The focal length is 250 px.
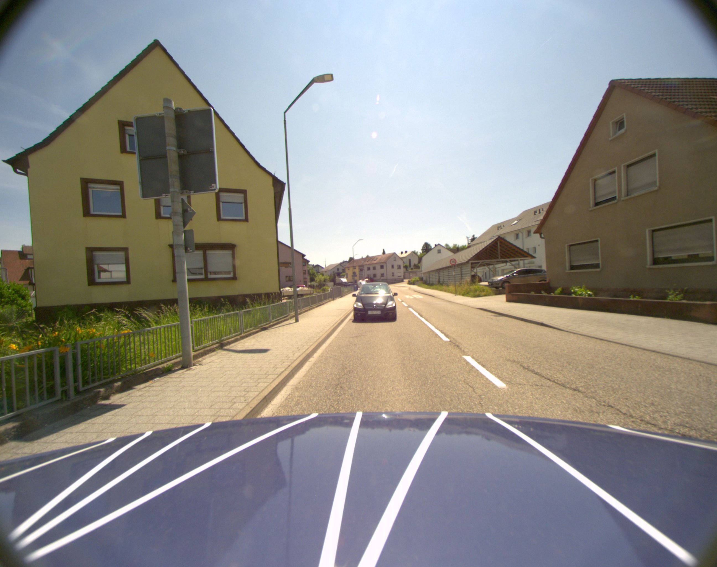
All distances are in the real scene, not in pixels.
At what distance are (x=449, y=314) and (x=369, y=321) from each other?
15.0 feet

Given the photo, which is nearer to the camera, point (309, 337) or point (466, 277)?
point (309, 337)

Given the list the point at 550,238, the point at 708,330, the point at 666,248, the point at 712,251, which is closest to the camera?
the point at 708,330

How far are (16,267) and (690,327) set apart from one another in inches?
3161

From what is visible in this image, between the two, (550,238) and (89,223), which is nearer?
(89,223)

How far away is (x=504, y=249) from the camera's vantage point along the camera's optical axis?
82.9 ft

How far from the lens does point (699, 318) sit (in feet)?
21.8

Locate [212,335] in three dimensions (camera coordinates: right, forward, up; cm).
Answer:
(-346, 592, -115)

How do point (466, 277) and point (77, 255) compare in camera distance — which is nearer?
point (77, 255)

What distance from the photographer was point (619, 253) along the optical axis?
1036 cm

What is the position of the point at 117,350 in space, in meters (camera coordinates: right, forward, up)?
(-3.83, 3.98, -1.01)

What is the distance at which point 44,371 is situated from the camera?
2.83m

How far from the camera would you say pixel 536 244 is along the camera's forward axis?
1453 inches

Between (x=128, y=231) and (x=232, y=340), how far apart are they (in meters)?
8.78

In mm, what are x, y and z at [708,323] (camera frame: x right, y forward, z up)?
(8978, 6491, -965)

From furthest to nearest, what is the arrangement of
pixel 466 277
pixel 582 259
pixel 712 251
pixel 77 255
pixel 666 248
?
pixel 466 277 → pixel 582 259 → pixel 77 255 → pixel 666 248 → pixel 712 251

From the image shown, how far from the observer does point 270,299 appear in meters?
10.7

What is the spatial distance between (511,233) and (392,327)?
41334 mm

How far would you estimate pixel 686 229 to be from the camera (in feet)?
27.4

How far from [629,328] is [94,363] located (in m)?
11.8

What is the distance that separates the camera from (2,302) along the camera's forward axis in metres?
13.4

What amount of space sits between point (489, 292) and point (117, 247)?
72.6 feet

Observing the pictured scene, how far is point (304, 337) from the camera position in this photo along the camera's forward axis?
24.6ft
